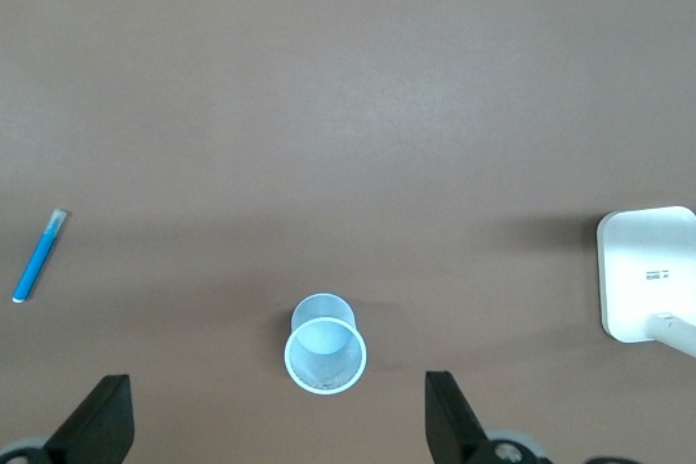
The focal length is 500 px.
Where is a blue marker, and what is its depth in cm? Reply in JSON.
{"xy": [44, 246], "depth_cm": 63.2}
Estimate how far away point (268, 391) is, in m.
0.653
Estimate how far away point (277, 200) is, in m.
0.630
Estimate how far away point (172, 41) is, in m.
0.613
